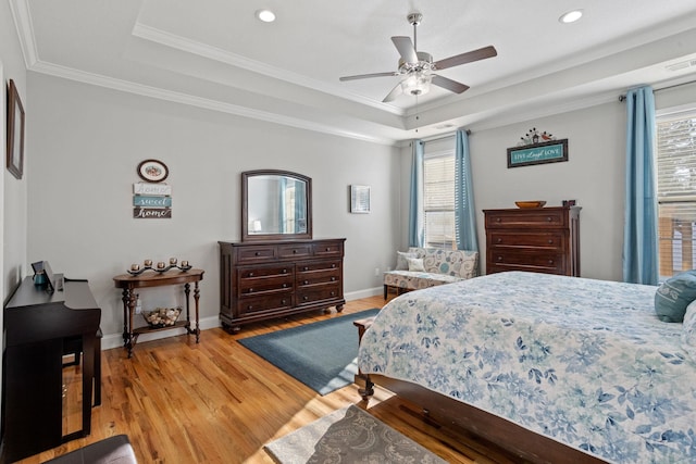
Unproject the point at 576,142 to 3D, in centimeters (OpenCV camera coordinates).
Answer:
(273, -106, 426)

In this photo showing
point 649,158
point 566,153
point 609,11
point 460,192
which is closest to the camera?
point 609,11

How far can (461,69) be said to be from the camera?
393 cm

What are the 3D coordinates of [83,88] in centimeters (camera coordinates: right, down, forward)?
(-253, -137, 342)

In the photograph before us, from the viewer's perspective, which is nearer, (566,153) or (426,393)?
(426,393)

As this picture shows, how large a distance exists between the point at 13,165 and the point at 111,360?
1881 millimetres

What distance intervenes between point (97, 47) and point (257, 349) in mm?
2939

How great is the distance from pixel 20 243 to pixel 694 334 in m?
4.12

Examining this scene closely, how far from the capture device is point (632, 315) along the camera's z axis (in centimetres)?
187

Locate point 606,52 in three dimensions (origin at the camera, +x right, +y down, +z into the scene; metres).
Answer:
(2.52, -1.75, 3.48)

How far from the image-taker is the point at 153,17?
288 cm

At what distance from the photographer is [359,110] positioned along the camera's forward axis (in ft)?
15.7

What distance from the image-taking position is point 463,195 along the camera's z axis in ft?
17.4

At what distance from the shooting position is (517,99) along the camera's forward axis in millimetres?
4207

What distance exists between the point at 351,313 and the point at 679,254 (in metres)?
3.64

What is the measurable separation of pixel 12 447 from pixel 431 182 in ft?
18.1

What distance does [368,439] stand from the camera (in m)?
2.03

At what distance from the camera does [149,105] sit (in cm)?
378

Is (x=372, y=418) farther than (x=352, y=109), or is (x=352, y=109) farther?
(x=352, y=109)

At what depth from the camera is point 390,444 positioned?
1.97 m

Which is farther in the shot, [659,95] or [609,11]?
[659,95]

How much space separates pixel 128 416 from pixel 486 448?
220 centimetres

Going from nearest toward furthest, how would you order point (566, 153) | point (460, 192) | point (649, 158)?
1. point (649, 158)
2. point (566, 153)
3. point (460, 192)
